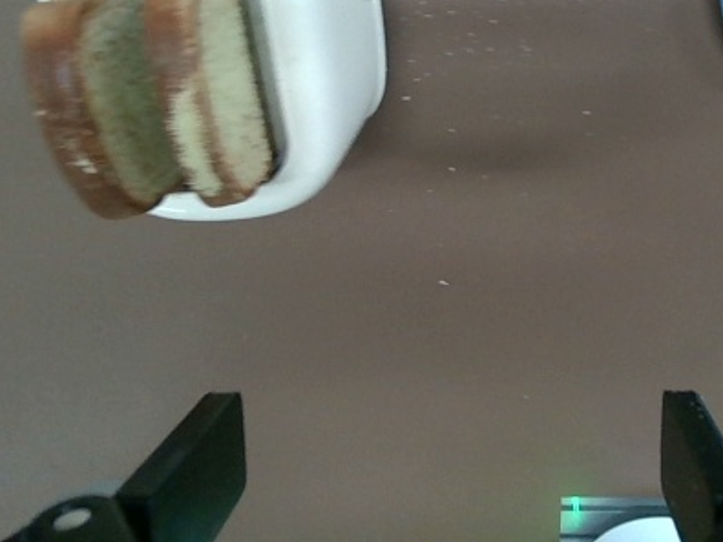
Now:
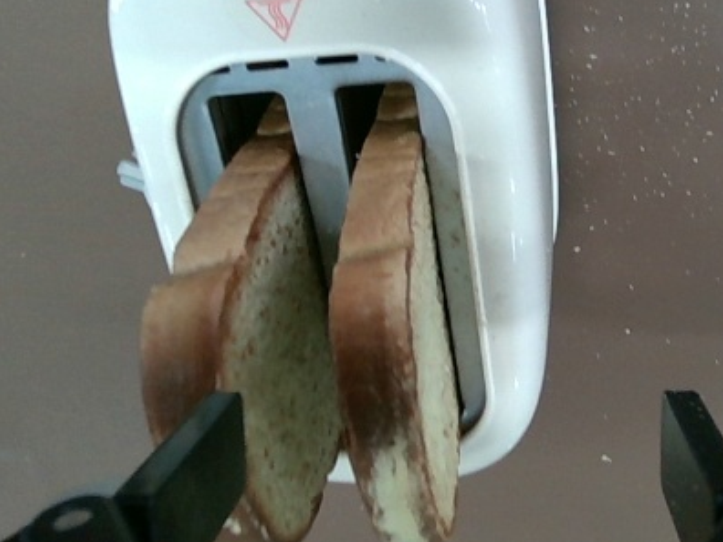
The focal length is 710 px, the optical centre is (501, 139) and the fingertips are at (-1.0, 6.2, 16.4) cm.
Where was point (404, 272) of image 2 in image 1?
out of view
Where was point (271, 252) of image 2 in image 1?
[121, 9]
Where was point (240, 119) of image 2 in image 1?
out of view
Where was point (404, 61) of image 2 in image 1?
out of view
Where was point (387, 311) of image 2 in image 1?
[179, 7]
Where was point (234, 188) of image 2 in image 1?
out of view
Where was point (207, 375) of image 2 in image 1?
[63, 48]
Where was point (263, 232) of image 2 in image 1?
out of view
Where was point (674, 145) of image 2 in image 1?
[476, 9]
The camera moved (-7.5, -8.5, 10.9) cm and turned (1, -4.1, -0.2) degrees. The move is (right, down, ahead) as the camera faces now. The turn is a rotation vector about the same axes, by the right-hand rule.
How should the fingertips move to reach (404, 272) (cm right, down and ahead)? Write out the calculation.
Same point in image 1: out of view, so can't triangulate
Depth ≈ 17.1 cm
Right of the camera = (x - centre x) * depth / focal length = (404 - 501) * 17.1 / 710 = -2.3 cm
Down from the camera = (y - centre y) * depth / focal length = (272 - 139) * 17.1 / 710 = 3.2 cm
From the fingertips = (right, down, depth) - fingertips = (-2.3, 3.2, 17.1) - (-1.0, 6.2, 16.4) = (-1.3, -3.0, 0.7) cm
Would closing now pinch that exact spot? no
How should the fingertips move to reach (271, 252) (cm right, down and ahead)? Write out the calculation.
Same point in image 1: (121, 9)
Lens distortion: small
Corrected for the turn = (121, 9) rotated by (-1, 4.1, 0.2) degrees = (185, 25)
Parallax in y = 25 - 252 = -227 px
Pixels from centre = 25 - 139 = -114 px
Depth = (focal length * move down - pixels from centre * move ahead) / parallax = (710 * (-8.5) - (-114) * 10.9) / (-227) = (-6035 - (-1242.6)) / (-227) = -4792.4 / (-227) = 21.1 cm
Right of the camera = (x - centre x) * depth / focal length = (271 - 501) * 21.1 / 710 = -6.8 cm
Down from the camera = (y - centre y) * depth / focal length = (252 - 139) * 21.1 / 710 = 3.4 cm
From the fingertips = (right, down, depth) - fingertips = (-6.8, 3.4, 21.1) - (-1.0, 6.2, 16.4) = (-5.8, -2.8, 4.7) cm
Would closing now pinch that exact spot? no
